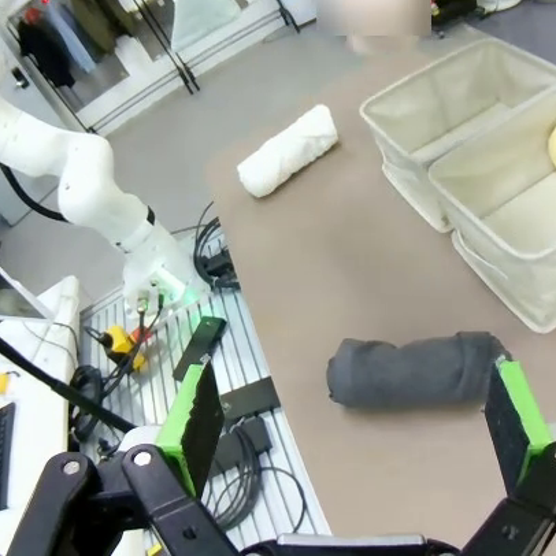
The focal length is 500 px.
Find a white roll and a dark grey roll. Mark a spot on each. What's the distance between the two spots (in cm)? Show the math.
White roll: pixel (310, 137), depth ~ 94.8 cm
Dark grey roll: pixel (434, 371), depth ~ 51.1 cm
Gap across the image ~ 37.4 cm
Depth gap = 94.8 - 51.1 = 43.7 cm
Distance = sqrt(gap across the image**2 + depth gap**2) = sqrt(37.4**2 + 43.7**2) = 57.5 cm
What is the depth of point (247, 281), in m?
0.83
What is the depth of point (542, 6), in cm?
291.6
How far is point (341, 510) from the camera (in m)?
0.51
